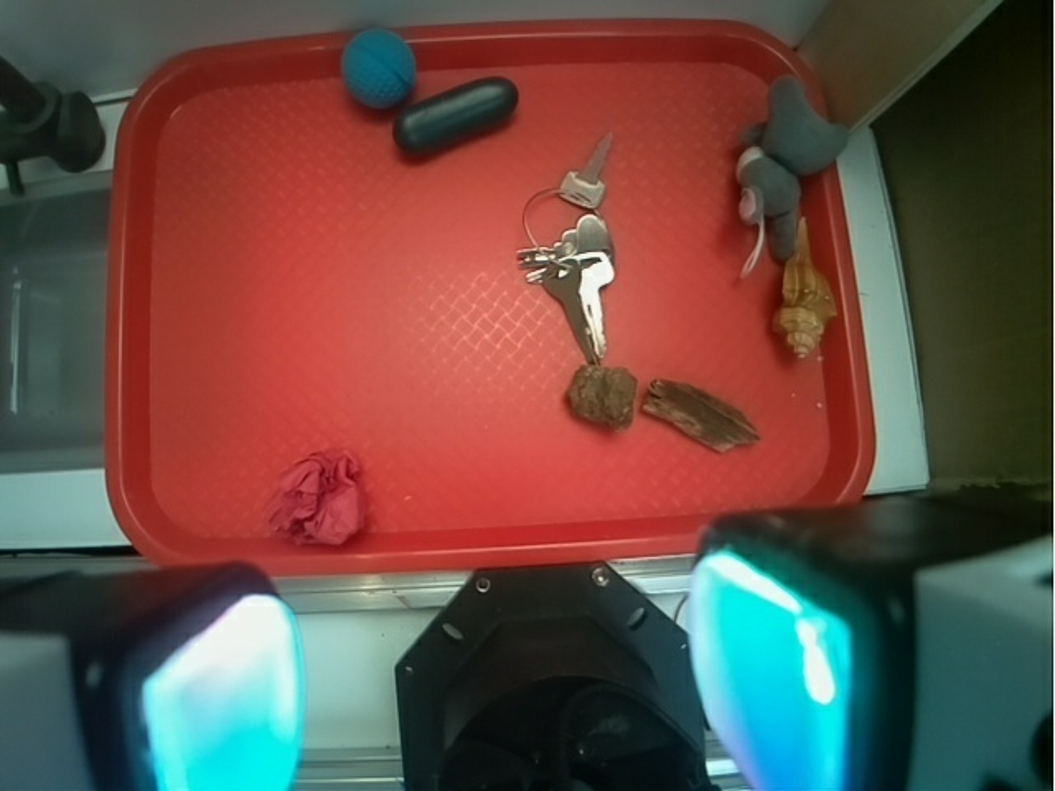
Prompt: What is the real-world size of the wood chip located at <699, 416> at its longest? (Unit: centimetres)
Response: 6.5

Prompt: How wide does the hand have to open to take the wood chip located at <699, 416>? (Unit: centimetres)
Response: 2.5

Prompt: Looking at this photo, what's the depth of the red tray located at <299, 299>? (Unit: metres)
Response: 0.307

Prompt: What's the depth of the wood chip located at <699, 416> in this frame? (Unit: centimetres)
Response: 28.7

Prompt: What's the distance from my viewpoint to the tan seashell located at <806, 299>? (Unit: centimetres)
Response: 28.1

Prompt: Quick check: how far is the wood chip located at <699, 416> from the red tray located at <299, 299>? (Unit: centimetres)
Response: 23.1

